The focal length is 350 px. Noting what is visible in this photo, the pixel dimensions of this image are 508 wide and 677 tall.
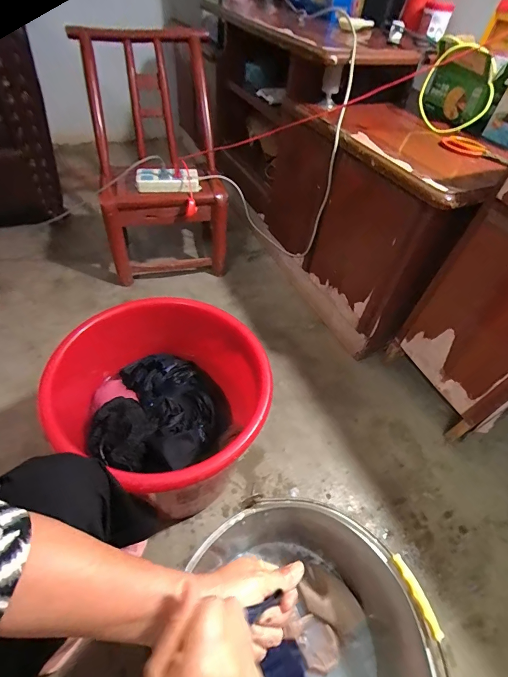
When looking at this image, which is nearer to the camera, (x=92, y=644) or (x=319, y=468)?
(x=92, y=644)

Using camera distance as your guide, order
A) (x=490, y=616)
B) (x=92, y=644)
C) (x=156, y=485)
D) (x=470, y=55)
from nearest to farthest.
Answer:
(x=156, y=485) < (x=92, y=644) < (x=490, y=616) < (x=470, y=55)

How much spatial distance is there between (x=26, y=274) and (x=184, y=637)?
4.509ft

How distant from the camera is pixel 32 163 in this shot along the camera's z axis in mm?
1110

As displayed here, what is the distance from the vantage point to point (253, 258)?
1409 mm

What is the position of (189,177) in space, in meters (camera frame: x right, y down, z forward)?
(-0.201, -0.502, 1.084)

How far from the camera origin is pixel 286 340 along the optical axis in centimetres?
110.9

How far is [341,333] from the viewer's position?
3.624 ft

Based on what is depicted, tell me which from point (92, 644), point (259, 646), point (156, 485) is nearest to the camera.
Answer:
point (259, 646)

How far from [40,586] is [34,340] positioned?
92.4 centimetres

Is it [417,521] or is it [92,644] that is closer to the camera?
[92,644]

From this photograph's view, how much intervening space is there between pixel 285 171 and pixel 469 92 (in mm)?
546

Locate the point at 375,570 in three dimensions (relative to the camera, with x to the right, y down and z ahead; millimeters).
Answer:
(203, 388, 578)

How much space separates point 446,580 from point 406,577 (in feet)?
1.229

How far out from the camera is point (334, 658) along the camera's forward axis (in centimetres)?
50.0

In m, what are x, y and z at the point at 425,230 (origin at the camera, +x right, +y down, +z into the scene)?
(0.365, -0.230, 0.736)

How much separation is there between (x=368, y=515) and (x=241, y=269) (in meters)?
0.993

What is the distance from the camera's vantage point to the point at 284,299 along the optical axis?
1.189m

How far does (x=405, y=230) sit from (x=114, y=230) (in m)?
0.807

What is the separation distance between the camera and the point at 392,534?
75.6 cm

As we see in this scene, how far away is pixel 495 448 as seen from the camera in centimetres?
91.3

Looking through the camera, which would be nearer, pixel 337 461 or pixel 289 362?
pixel 337 461

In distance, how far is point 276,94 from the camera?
113.6cm
